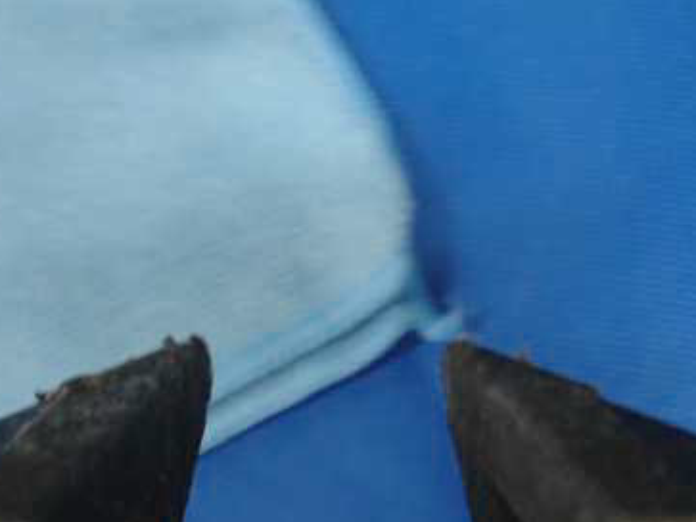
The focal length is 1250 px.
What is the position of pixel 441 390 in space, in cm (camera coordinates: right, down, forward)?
(1.8, 2.5, 23.8)

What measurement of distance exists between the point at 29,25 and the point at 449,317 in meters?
0.11

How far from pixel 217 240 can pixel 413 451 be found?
56mm

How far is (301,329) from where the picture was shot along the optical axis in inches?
9.34

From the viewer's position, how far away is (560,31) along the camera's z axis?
0.26m

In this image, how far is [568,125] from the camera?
0.834ft

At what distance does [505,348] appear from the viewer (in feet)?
0.79

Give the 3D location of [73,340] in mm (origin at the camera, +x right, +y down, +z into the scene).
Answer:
(-53, 15, 239)

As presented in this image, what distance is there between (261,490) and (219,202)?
5.7cm

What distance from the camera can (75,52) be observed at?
10.14 inches

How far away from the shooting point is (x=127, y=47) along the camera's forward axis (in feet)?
0.85

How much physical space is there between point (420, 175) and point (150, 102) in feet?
0.19

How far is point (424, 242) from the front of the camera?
0.808 feet

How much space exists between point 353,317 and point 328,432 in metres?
0.02

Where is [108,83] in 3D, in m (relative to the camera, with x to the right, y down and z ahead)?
(-0.049, -0.036, 0.255)

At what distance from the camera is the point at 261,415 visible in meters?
0.23

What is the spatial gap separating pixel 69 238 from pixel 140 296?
1.9 centimetres

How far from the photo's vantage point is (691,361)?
239mm
